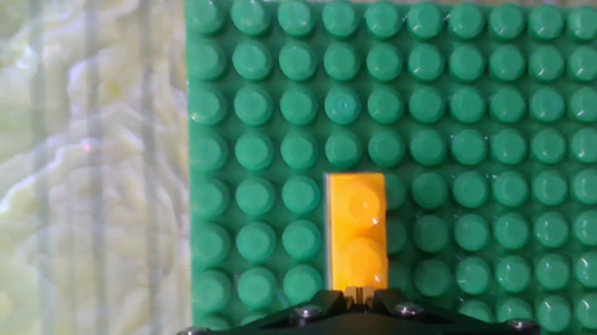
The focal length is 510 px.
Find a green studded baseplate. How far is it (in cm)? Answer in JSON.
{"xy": [503, 103], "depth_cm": 38.7}
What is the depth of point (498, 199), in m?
0.39
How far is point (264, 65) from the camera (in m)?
0.36
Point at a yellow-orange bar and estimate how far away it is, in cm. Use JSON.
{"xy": [356, 190], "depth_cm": 27.6}
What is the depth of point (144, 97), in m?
0.41
